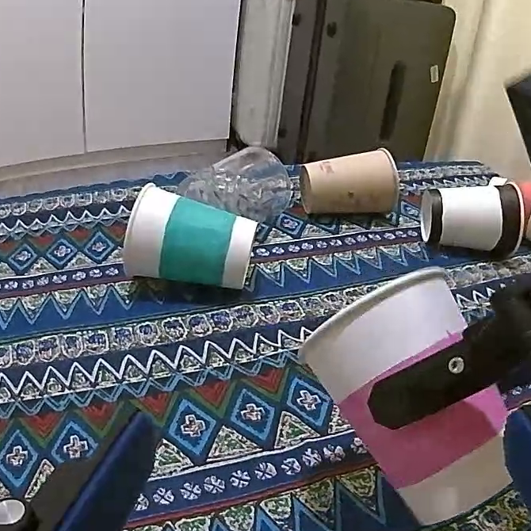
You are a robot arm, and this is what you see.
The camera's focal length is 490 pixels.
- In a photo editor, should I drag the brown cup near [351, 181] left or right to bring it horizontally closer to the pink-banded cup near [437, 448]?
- Right.
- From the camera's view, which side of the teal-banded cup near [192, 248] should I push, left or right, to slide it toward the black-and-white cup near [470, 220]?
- Left.
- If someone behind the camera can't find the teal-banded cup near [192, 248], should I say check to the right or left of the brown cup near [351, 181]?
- Left.
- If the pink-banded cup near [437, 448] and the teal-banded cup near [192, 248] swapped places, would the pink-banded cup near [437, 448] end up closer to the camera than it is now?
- No.
